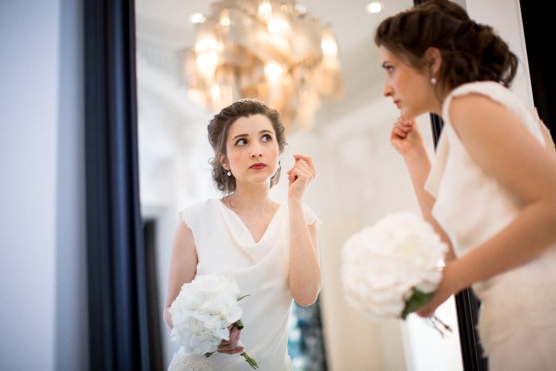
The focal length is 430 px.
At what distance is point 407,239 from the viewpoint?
0.89 meters

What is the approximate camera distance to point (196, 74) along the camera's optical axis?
200 centimetres

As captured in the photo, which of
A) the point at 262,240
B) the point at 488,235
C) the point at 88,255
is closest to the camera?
the point at 488,235

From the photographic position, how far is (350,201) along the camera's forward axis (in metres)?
1.82

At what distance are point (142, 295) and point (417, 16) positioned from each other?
1531 millimetres

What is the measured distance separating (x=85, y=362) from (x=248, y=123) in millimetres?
1266

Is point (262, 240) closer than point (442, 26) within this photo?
No

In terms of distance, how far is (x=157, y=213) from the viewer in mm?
1961

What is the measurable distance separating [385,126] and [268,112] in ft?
1.73

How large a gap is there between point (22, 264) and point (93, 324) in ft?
1.29

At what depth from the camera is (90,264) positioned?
1912 mm

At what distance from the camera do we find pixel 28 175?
1.87m

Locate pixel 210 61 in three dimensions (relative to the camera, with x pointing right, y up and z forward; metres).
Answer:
(-0.31, 0.57, 1.99)

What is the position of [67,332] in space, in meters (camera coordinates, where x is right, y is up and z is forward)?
(-0.91, -0.63, 1.86)

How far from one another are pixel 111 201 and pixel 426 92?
1436 mm

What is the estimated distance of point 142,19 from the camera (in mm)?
2070

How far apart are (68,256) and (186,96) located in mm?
890

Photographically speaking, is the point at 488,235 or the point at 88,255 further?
the point at 88,255

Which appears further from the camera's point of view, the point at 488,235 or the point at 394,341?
the point at 394,341

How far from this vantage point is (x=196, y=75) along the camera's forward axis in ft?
6.57

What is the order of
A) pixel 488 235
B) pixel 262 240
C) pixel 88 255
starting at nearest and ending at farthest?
pixel 488 235
pixel 262 240
pixel 88 255

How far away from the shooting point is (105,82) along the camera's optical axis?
6.61 feet

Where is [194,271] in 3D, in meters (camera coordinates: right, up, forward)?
(-0.31, -0.32, 1.58)
